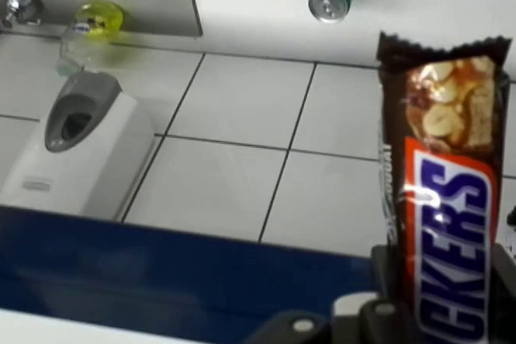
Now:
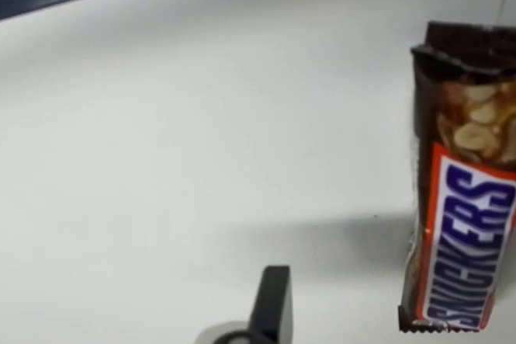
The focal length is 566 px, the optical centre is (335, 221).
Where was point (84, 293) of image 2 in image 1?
out of view
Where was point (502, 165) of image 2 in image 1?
moved
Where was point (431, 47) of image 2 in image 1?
moved
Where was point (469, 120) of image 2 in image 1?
moved
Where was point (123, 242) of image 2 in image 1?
out of view
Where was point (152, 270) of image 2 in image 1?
out of view
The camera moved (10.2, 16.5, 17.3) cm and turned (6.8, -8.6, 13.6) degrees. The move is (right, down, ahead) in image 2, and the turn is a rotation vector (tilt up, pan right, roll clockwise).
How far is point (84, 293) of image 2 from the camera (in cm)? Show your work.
In image 1: out of view, so can't triangulate
Depth ≈ 23.8 cm
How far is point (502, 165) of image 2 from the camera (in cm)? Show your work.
In image 1: it moved, so can't triangulate
Depth ≈ 13.1 cm
